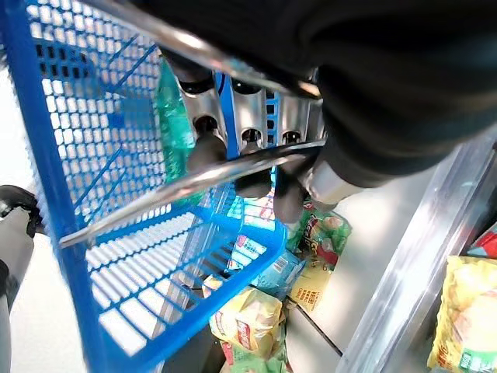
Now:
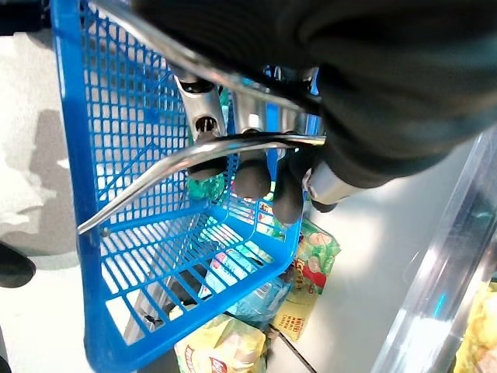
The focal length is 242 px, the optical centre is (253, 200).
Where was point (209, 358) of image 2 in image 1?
[235, 320]
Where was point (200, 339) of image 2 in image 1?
[228, 305]
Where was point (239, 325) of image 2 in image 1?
[260, 295]
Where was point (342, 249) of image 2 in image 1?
[352, 231]
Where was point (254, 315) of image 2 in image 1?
[273, 286]
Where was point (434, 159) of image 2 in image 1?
on the gripper
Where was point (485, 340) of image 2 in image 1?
[458, 304]
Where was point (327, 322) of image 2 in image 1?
[339, 295]
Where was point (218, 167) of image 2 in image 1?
moved
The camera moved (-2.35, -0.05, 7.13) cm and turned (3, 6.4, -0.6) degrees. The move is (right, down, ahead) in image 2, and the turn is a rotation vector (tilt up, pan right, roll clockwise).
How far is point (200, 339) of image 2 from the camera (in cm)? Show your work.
Match in image 1: (228, 305)
Lens distortion: small
Without the rotation = (228, 305) rotated by (-3, -6.4, 0.6) degrees = (198, 322)
Shift in y = 322 - 339 = -17 px
Pixels from centre = 322 - 200 = 122 px
Depth = (focal length · move down - pixels from centre · move ahead) / shift = (242 · (-0.05) - 122 · 7.13) / (-17) = (-12.1 - 869.86) / (-17) = -881.96 / (-17) = 51.9 cm
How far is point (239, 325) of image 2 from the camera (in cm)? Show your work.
Match in image 1: (260, 295)
Lens distortion: small
Without the rotation = (260, 295) rotated by (-3, -6.4, 0.6) degrees = (232, 310)
Shift in y = 310 - 325 = -15 px
Pixels from centre = 310 - 200 = 110 px
Depth = (focal length · move down - pixels from centre · move ahead) / shift = (242 · (-0.05) - 110 · 7.13) / (-15) = (-12.1 - 784.3) / (-15) = -796.4 / (-15) = 53.1 cm
